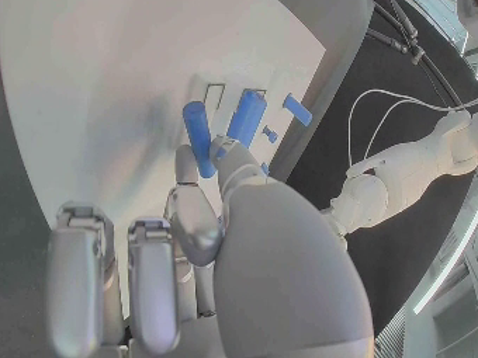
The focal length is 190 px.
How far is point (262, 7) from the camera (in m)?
0.120
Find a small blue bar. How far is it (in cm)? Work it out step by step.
Location: (246, 120)
Endpoints: (235, 112), (259, 122)
Apparent span = √((259 - 235)² + (122 - 112)²) = 26 px
Actual span ≈ 2.2 cm
Distance = focal length · actual span / apparent span = 190 · 2.2 / 26 = 16.1 cm
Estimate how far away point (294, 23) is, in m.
0.161
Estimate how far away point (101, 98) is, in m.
0.080
